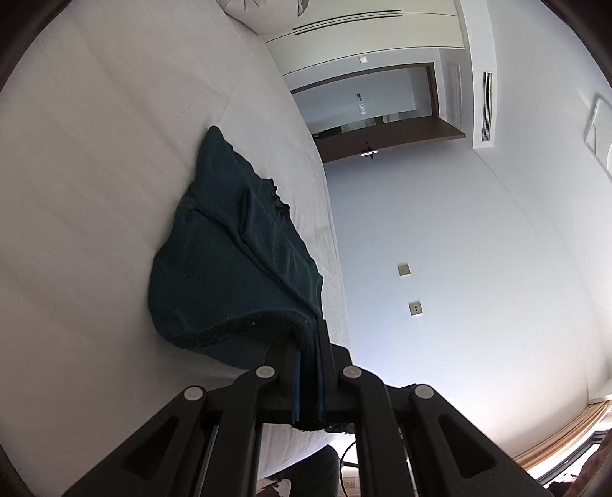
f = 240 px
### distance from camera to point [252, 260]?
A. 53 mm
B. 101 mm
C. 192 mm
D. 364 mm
D

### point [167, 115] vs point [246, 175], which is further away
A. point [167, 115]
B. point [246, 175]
B

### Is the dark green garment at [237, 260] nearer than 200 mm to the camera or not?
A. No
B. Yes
A

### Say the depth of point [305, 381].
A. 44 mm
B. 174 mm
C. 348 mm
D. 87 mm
D

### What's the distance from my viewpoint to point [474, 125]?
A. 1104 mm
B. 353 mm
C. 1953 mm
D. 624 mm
C

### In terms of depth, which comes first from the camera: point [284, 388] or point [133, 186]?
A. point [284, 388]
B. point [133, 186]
A

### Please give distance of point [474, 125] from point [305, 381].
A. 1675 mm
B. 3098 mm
B

